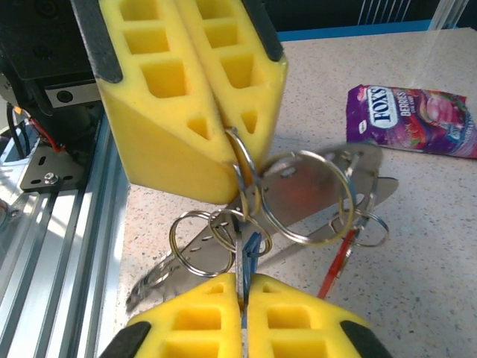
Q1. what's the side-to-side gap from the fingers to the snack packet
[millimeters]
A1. right by 228 mm

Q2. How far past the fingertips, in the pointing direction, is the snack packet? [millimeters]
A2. ~294 mm

